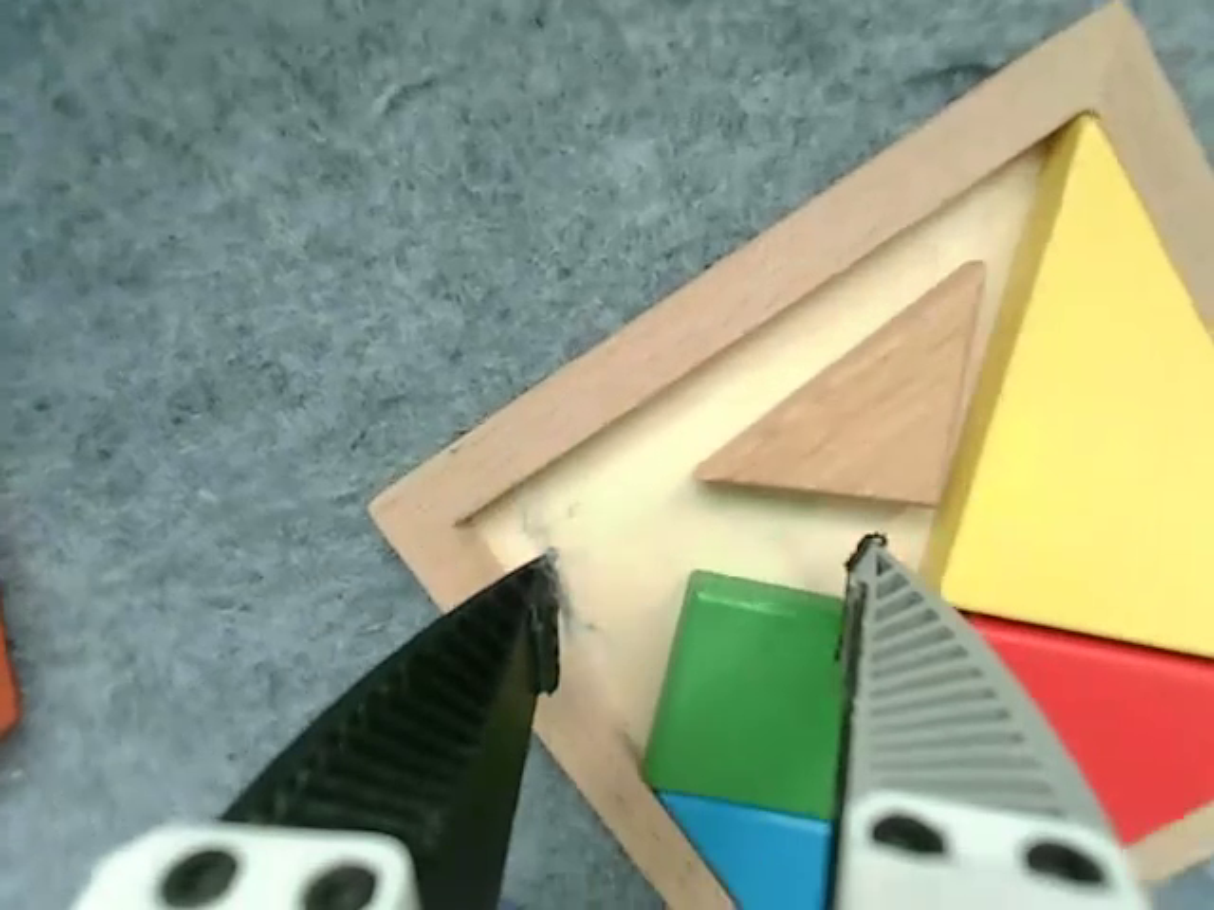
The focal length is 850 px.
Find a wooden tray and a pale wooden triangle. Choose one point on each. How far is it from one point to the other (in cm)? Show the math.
Wooden tray: pixel (759, 289), depth ≈ 11.7 cm
Pale wooden triangle: pixel (867, 414), depth ≈ 12.1 cm
Difference across the image ≈ 2.3 cm
Depth difference = 12.1 - 11.7 = 0.4 cm
Straight-line distance = √(difference across the image² + depth difference²) = √(2.3² + 0.4²) = 2.3 cm
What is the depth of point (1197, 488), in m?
0.121
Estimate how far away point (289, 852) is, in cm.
7.3
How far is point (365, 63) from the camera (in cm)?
12.0
